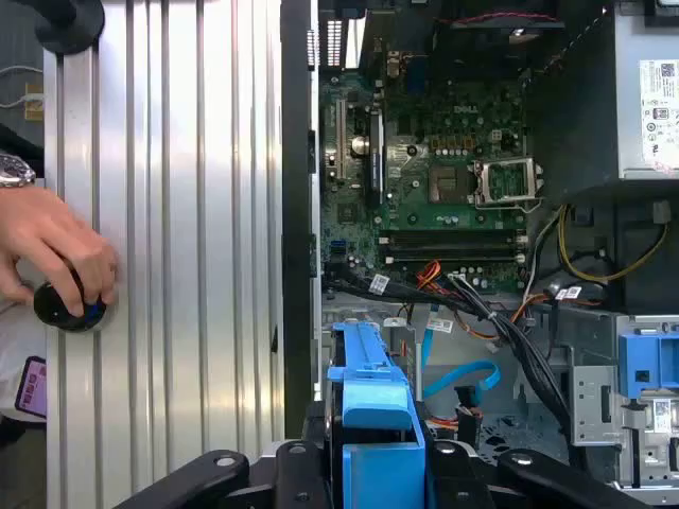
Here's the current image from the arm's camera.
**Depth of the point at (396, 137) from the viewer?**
46.4 centimeters

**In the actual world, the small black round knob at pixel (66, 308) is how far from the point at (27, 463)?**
32.0 centimeters

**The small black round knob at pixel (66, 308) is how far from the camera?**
41.9 centimeters

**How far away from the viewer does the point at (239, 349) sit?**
47.7 centimeters

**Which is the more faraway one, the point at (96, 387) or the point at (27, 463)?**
the point at (27, 463)

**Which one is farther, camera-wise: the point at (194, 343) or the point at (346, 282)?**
the point at (194, 343)

